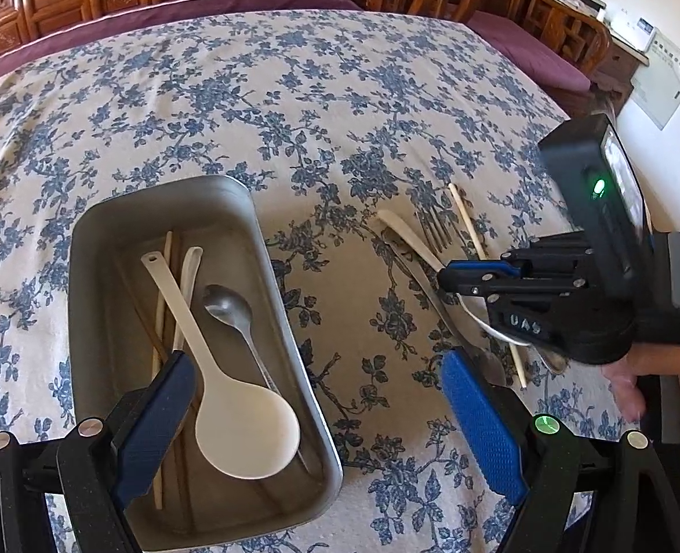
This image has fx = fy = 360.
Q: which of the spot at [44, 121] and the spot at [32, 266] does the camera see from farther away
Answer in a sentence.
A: That would be the spot at [44, 121].
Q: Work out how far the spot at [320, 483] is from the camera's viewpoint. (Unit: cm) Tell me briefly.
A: Around 18.4 cm.
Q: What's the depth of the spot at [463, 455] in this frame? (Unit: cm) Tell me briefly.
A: Looks like 20.4 cm.
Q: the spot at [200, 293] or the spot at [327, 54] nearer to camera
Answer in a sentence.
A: The closer one is the spot at [200, 293].
